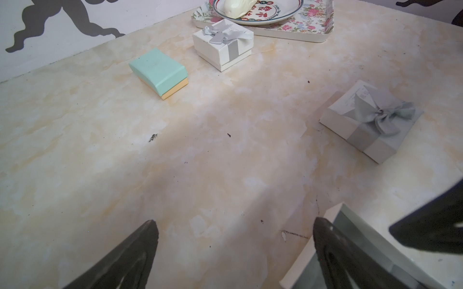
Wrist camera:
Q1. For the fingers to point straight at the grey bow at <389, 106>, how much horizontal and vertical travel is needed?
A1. Move 0.174m right and 0.035m up.

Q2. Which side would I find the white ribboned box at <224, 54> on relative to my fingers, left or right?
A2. Hmm, left.

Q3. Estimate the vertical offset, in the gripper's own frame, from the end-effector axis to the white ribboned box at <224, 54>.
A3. 0.082m up relative to the gripper axis.

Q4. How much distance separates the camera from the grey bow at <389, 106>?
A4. Close to 0.180m.

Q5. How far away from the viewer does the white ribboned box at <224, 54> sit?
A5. About 0.256m.

